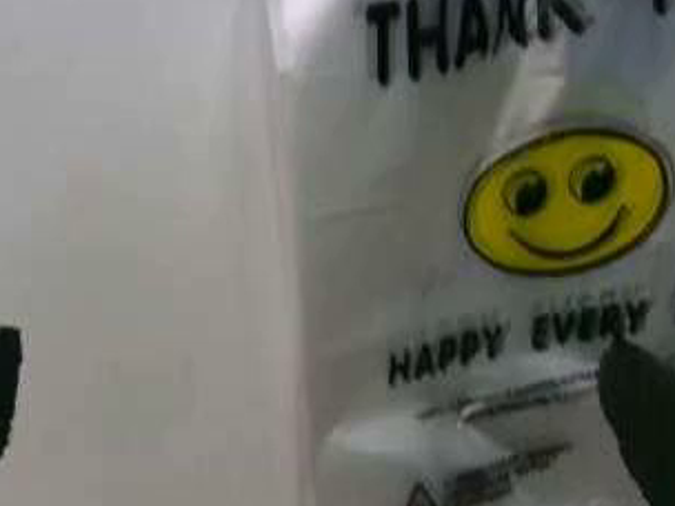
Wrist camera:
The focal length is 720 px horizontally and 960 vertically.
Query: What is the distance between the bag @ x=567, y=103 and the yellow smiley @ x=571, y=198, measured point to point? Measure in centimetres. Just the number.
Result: 3.9
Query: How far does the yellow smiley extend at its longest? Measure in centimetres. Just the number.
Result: 11.2
